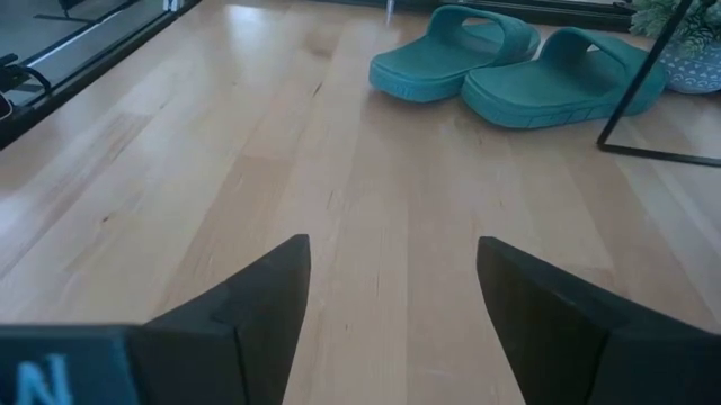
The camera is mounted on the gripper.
Can you tell me which is farther away, point 400,131 or point 454,38?
[1] point 400,131
[2] point 454,38
[2]
Checking: how far is point 403,356 from my camera right now?
[1] 19.7 cm
[2] 41.2 cm
[1]
For this photo, is point 410,164 or point 320,41 closer to the camera?
[1] point 320,41
[2] point 410,164
[2]
